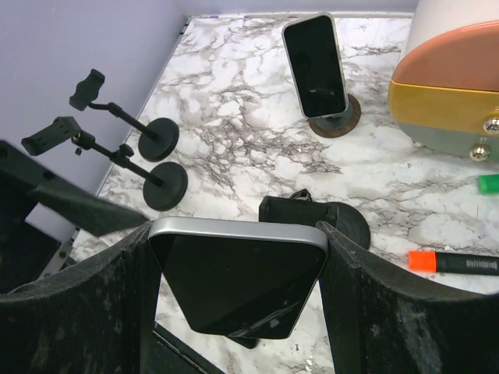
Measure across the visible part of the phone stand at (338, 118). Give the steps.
Actual span ~ 8.8 cm
Edges: (317, 133), (359, 106)
Apparent span = sqrt((359 - 317)**2 + (133 - 106)**2) = 50 px
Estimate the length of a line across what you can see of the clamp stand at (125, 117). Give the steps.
Actual span ~ 22.8 cm
Edges: (77, 85), (173, 149)
Apparent span = sqrt((173 - 77)**2 + (149 - 85)**2) = 115 px
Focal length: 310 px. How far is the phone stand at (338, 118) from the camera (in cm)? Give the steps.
Depth = focal length * actual span / apparent span = 310 * 8.8 / 50 = 54.6 cm
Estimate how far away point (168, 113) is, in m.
0.752
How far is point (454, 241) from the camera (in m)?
0.418
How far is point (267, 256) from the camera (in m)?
0.128
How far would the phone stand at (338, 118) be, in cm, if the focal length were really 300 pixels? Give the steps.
Depth = focal length * actual span / apparent span = 300 * 8.8 / 50 = 52.8 cm
